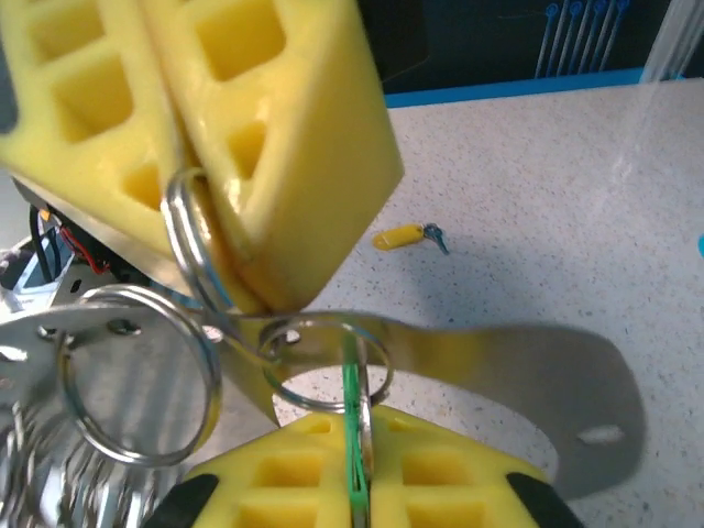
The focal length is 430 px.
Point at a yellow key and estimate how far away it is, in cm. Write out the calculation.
Pixel: (404, 235)
Endpoints: (373, 244), (423, 230)
Span in the image = √((423 - 373)² + (244 - 230)²) = 52 px
True span ≈ 4.8 cm
Distance = focal length × true span / span in the image = 430 × 4.8 / 52 = 39.7 cm
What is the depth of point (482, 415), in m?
0.270
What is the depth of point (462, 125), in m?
0.559
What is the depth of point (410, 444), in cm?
7.2
